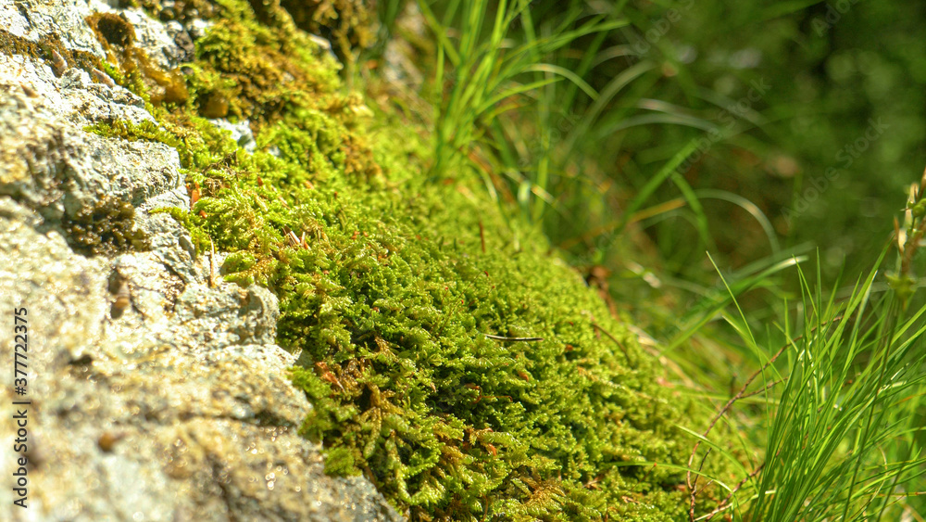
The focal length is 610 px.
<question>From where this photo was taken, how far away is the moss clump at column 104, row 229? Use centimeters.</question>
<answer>about 23.7 centimeters</answer>
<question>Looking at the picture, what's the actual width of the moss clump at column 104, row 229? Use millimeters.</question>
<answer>about 32 millimeters</answer>
